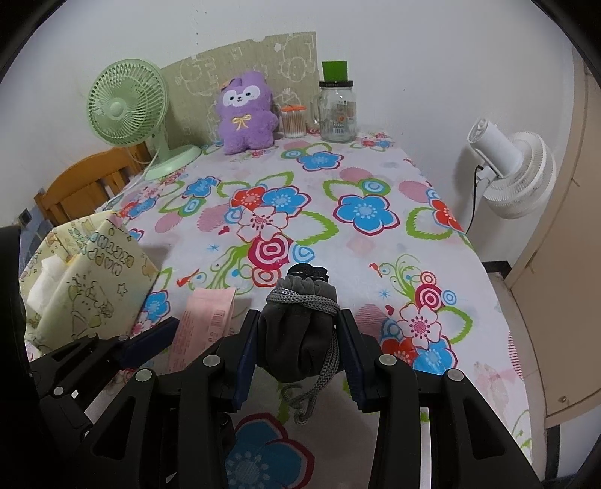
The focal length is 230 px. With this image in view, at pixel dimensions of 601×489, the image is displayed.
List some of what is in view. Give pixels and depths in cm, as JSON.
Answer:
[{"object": "pouch", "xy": [299, 331], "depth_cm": 10.6}]

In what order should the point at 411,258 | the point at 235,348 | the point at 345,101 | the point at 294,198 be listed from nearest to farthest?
the point at 235,348 → the point at 411,258 → the point at 294,198 → the point at 345,101

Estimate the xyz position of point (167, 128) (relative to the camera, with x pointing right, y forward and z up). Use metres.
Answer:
(-0.401, 0.545, 0.397)

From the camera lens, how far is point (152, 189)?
431mm

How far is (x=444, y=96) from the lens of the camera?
43.9 centimetres

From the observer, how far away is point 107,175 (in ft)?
1.96

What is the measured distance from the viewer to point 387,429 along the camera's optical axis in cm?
4.7

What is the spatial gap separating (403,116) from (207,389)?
705 millimetres

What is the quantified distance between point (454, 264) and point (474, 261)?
3.1 cm

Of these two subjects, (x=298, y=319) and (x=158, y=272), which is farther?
(x=158, y=272)

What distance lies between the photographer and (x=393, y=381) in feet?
0.21

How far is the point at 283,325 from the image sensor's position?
0.359ft

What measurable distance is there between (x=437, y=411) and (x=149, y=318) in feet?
0.81

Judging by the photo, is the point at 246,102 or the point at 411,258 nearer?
the point at 411,258

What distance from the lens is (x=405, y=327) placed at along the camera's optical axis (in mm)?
169

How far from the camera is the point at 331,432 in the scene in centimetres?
12.1

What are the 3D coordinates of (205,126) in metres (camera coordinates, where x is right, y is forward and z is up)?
(-0.269, 0.555, 0.382)

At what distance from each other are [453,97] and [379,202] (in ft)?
1.76
